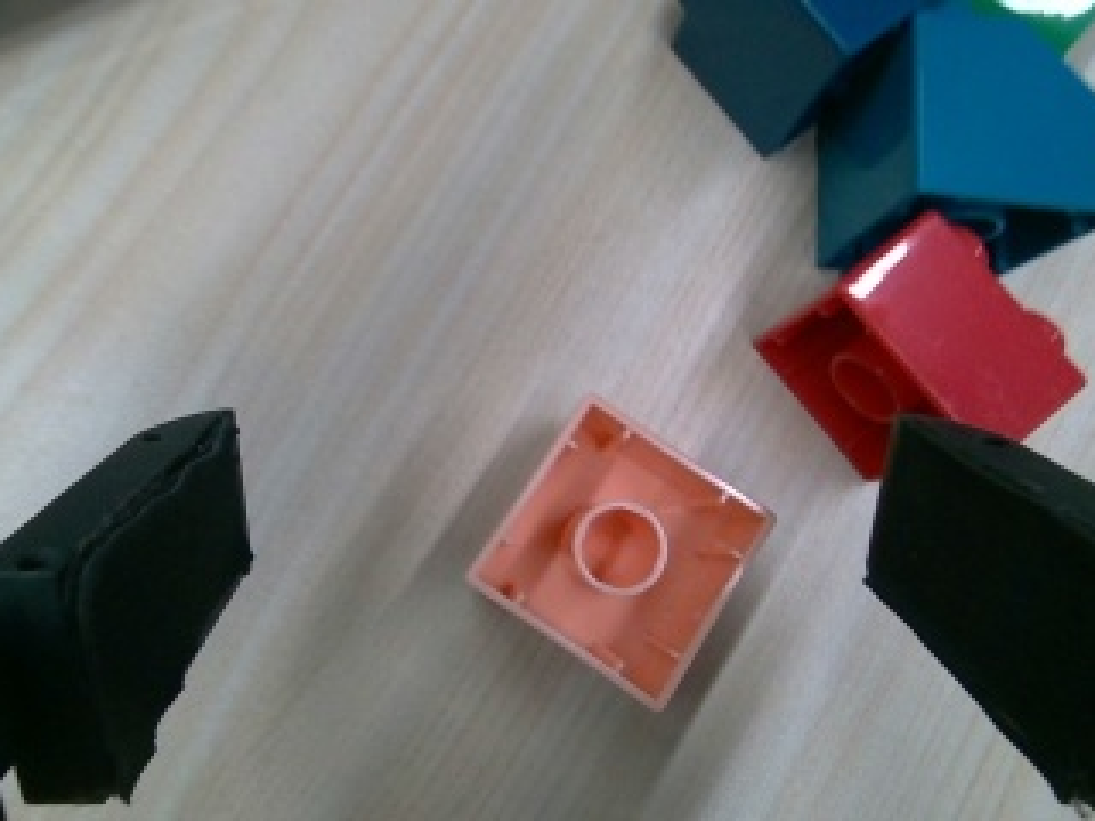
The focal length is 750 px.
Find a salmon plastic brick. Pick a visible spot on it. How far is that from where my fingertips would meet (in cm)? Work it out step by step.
Where the fingertips would meet: pixel (555, 459), depth ≈ 11.4 cm
Salmon plastic brick: pixel (617, 555), depth ≈ 11.4 cm
Forward = object depth − fingertip depth = 11.4 − 11.4 = 0.0 cm
Right of the fingertips ≈ 1.0 cm
Down from the fingertips ≈ 1.5 cm
Total distance = √(forward² + right² + down²) = √(0.0² + 1.0² + 1.5²) = 1.8 cm
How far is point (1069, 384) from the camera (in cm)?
10.0
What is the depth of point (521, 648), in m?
0.124
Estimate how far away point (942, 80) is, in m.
0.107
